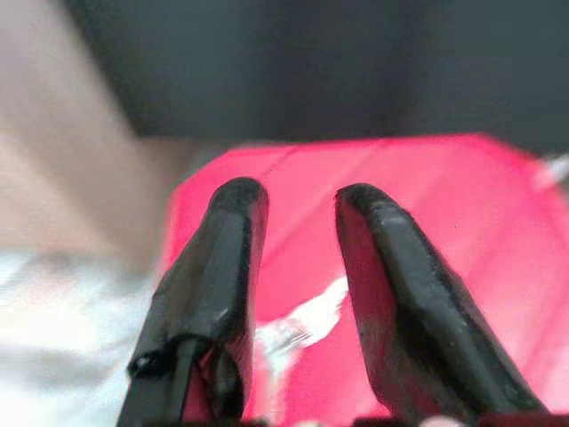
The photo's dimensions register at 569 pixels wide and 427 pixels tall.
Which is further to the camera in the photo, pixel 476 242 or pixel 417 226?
pixel 476 242

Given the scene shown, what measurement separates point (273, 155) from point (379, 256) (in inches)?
8.70

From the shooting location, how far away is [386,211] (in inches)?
2.89

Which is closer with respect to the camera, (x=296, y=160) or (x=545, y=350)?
(x=545, y=350)

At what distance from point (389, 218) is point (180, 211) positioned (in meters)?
0.205

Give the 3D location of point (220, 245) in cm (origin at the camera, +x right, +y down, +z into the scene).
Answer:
(-1.1, 0.7, 6.3)

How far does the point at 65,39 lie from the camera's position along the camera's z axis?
456 millimetres

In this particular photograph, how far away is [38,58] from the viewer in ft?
1.383

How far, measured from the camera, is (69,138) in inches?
18.83

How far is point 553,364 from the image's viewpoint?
6.92 inches

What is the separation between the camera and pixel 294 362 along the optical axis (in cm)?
18.0

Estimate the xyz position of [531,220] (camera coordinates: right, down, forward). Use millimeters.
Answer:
(160, 8, 228)

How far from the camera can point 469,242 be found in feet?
0.732

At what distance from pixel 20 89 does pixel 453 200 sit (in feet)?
1.501

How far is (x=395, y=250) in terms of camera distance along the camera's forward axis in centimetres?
6.4

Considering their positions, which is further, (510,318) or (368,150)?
(368,150)

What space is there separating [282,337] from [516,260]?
14.7 centimetres

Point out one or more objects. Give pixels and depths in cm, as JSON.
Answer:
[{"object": "blurred keys", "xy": [299, 329], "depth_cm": 19.1}]
